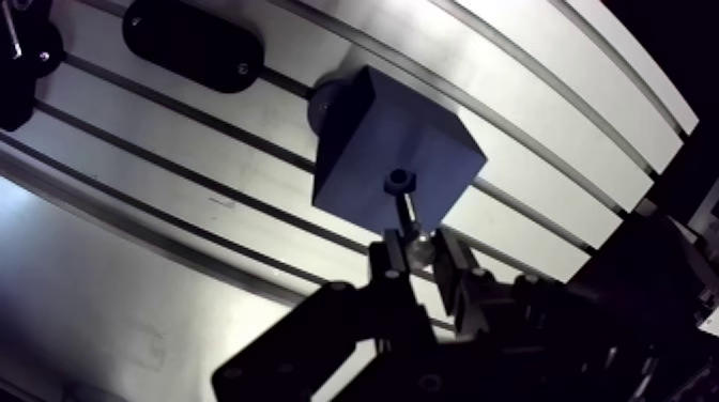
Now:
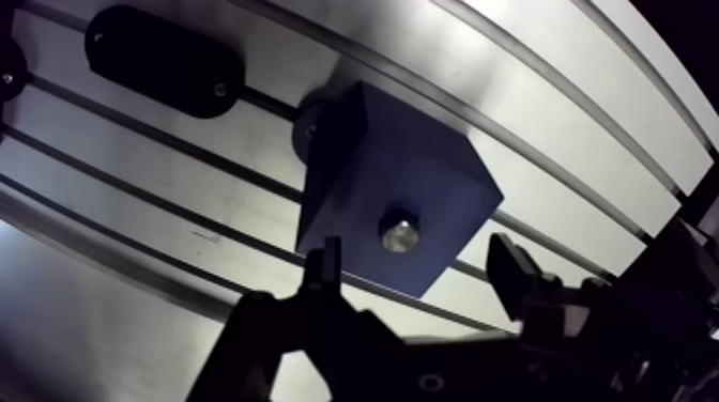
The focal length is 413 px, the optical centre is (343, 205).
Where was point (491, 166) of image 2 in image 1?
[476, 140]
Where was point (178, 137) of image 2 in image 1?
[201, 111]
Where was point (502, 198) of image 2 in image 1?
[485, 161]
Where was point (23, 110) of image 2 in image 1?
[55, 86]
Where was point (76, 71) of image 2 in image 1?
[111, 50]
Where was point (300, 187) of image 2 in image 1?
[312, 157]
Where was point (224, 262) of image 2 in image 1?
[236, 227]
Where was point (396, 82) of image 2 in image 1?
[395, 66]
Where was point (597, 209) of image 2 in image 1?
[573, 182]
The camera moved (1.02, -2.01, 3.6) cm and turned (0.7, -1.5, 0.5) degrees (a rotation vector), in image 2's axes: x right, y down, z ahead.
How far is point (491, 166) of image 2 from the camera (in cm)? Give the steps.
Match in image 1: (476, 140)
Lens distortion: too large to triangulate
Depth by eye ~ 25.0 cm
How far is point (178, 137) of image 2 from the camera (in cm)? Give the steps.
Match in image 1: (201, 111)
Lens distortion: too large to triangulate
Depth by eye ~ 24.5 cm
